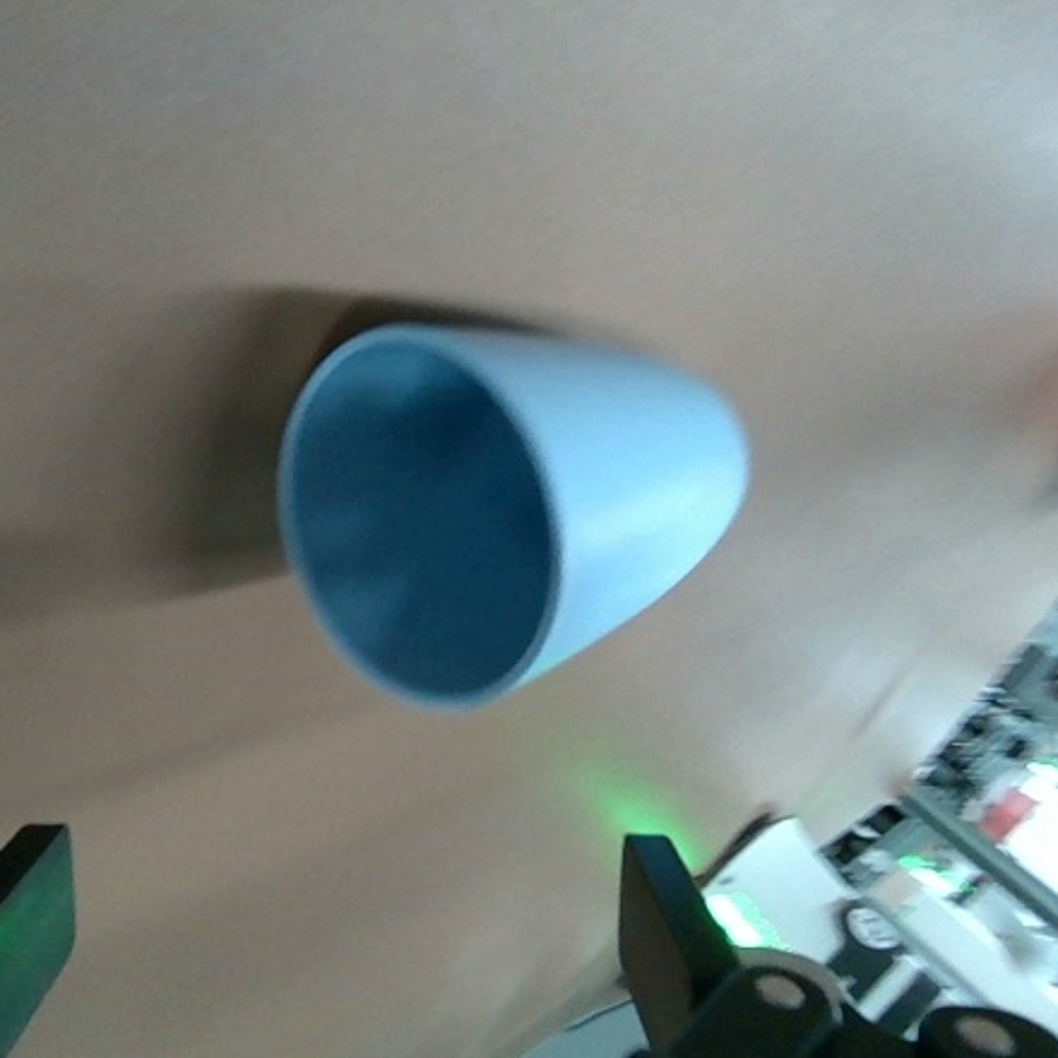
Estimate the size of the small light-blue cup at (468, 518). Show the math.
Actual span ~ 10.9 cm
Endpoints: (279, 502), (715, 541)
Span in the image = sqrt((715 - 279)**2 + (541 - 502)**2) = 438 px
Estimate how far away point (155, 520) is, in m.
0.207
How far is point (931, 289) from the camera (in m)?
0.393
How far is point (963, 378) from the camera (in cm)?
48.3
